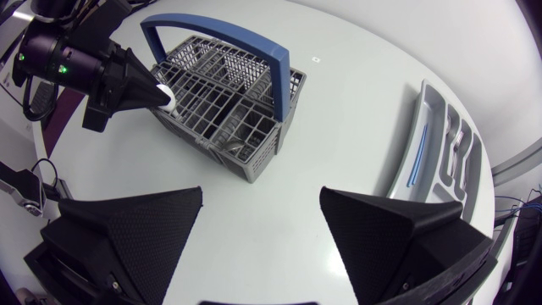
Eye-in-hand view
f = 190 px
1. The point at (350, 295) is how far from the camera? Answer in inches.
roughly 8.9 in
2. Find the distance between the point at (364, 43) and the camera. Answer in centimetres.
roughly 45.2 cm
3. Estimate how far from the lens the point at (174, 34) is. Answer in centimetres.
roughly 47.7 cm
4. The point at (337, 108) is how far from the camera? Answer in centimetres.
roughly 36.3 cm
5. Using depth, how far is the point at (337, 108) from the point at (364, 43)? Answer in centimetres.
roughly 27.9 cm
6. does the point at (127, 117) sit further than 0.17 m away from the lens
yes
